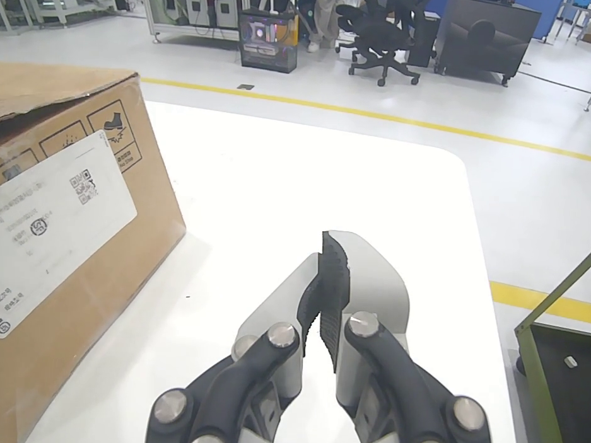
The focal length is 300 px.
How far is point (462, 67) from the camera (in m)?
3.13
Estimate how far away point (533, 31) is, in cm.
276.5
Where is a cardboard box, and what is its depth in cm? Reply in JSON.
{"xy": [77, 239], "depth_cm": 21.6}
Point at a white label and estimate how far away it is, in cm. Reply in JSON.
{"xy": [7, 249], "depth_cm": 17.0}
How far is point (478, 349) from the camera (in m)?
0.28
